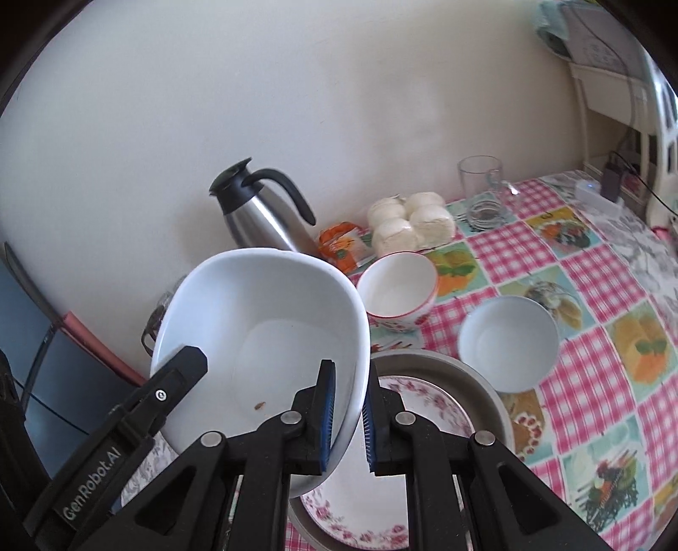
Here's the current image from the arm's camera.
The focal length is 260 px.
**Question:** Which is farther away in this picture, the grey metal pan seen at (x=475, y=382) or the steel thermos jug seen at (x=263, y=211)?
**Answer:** The steel thermos jug.

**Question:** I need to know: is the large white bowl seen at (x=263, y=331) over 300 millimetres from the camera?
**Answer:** no

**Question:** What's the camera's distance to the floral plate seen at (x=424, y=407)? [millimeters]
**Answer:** Approximately 239 millimetres.

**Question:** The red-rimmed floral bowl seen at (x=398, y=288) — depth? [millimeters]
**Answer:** It's roughly 385 millimetres from the lens.

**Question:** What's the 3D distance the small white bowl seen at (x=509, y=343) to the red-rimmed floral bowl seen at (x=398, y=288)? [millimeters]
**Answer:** Just about 184 millimetres.

